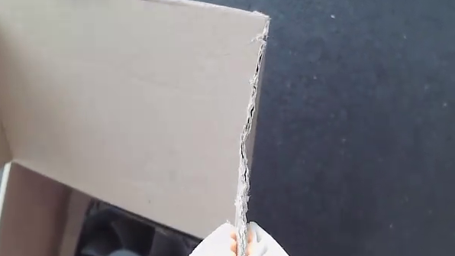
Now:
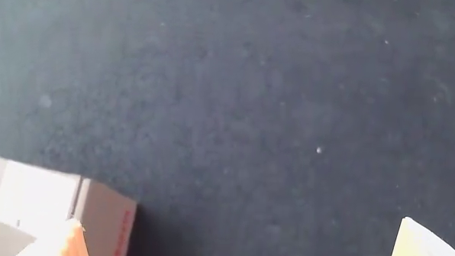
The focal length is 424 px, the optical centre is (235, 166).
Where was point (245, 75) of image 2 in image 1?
[424, 116]
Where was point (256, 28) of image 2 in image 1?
[438, 59]
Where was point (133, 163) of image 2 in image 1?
[286, 194]
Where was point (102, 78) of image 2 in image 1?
hidden
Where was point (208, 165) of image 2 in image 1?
[372, 216]
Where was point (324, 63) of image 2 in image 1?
out of view
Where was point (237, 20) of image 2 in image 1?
[420, 42]
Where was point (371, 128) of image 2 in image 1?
out of view
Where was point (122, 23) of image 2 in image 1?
[277, 0]
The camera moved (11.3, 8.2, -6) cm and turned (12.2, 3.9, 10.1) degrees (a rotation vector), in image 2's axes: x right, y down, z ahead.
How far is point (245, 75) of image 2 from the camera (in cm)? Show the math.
Same point in image 1: (424, 116)
Lens distortion: too large to triangulate
Depth: about 36.4 cm
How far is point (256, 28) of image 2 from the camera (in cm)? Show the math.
Same point in image 1: (438, 59)
Lens distortion: too large to triangulate
Depth: about 37.7 cm
